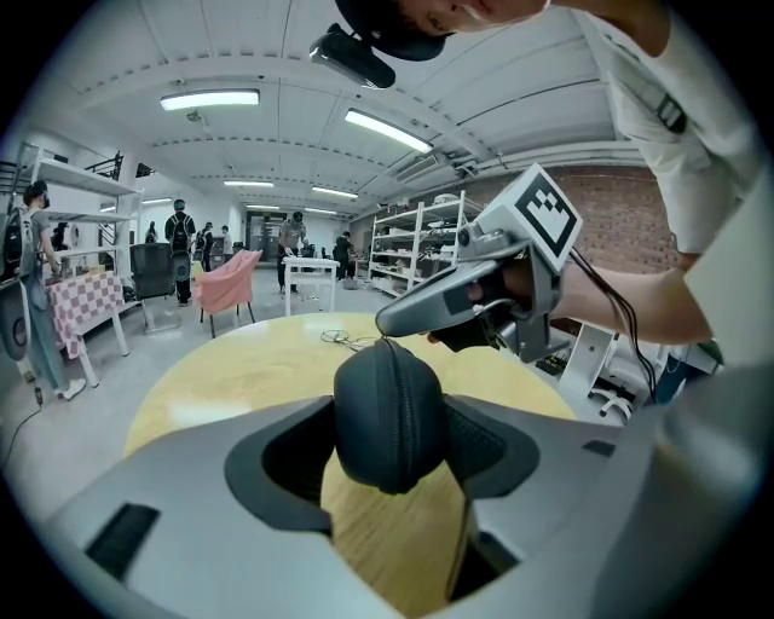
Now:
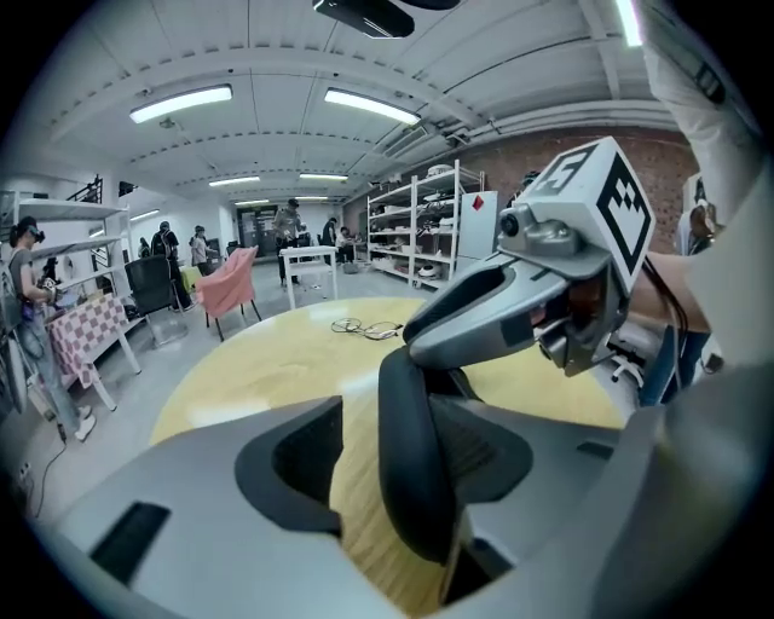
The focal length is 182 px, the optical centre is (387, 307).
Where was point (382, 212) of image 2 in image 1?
[387, 233]
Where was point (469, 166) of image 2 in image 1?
[475, 197]
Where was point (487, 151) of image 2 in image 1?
[493, 185]
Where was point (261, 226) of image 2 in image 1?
[268, 232]
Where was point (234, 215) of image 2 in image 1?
[243, 217]
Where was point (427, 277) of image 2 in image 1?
hidden
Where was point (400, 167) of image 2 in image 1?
[409, 192]
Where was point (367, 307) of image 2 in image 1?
[359, 322]
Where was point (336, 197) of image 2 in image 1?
[345, 214]
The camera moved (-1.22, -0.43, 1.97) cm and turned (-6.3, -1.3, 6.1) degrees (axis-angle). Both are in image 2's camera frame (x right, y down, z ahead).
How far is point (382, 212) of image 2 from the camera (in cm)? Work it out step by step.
Same point in image 1: (387, 233)
Lens distortion: small
With the camera's turn undone = (387, 233) rotated by (6.3, 1.3, -6.1) degrees = (382, 209)
Shift in y = 209 - 212 = -3 px, too small to triangulate
Depth ≈ 403.4 cm
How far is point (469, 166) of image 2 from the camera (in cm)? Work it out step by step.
Same point in image 1: (475, 197)
Lens distortion: too large to triangulate
Depth ≈ 242.9 cm
